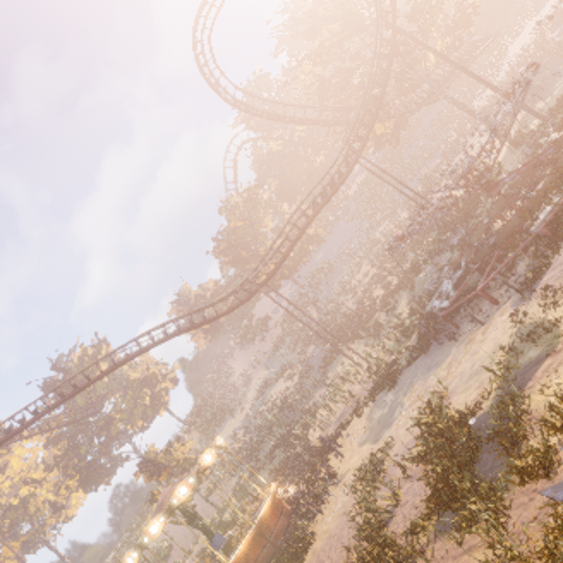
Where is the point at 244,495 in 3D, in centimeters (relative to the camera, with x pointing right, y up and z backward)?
(-283, -1502, -3995)

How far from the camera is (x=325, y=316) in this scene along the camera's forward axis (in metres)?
59.1

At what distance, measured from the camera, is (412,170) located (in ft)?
222

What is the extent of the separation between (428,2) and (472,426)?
3535 centimetres

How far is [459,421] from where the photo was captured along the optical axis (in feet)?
50.7

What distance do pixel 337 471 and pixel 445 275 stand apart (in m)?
9.90

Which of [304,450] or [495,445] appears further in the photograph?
[304,450]

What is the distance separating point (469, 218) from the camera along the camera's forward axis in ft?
121

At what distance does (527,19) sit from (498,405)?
6728 cm

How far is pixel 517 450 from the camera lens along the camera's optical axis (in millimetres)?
11759

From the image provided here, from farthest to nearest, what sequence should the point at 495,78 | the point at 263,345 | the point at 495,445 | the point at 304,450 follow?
1. the point at 263,345
2. the point at 495,78
3. the point at 304,450
4. the point at 495,445

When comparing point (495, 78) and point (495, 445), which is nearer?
point (495, 445)

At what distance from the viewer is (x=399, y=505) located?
15.7 metres

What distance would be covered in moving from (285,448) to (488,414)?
91.5 feet

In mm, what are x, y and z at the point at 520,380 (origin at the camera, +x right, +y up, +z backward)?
(5715, -2332, -14135)

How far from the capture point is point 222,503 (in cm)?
4500

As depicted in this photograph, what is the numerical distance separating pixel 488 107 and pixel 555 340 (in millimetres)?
46973

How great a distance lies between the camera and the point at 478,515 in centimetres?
1152

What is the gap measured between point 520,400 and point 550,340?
7.08 ft

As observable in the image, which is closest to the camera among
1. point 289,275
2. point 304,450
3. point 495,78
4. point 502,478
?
point 502,478

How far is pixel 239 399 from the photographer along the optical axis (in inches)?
2577

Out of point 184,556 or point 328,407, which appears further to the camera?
point 184,556

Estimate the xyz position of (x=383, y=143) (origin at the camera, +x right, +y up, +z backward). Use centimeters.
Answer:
(873, 1226, -4855)
